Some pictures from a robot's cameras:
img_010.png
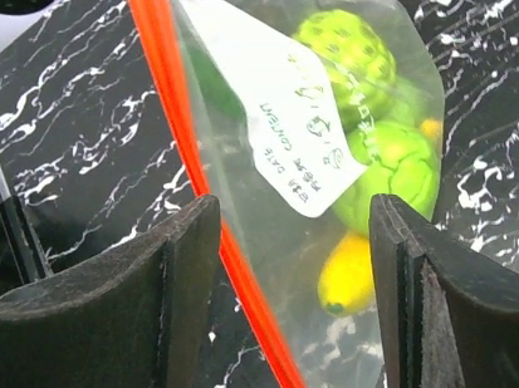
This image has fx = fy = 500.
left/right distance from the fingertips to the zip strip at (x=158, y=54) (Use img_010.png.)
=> It comes to 0.044 meters to the left.
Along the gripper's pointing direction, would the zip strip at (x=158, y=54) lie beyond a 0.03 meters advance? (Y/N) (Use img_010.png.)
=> Y
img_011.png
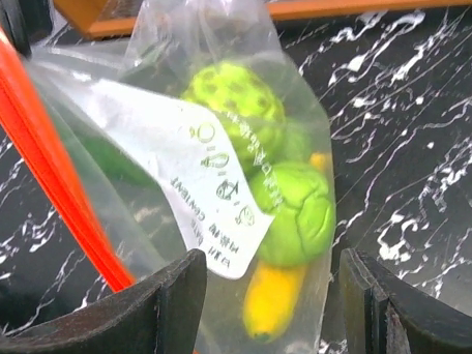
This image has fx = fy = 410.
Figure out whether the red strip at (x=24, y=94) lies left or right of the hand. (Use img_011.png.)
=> Left for the red strip at (x=24, y=94).
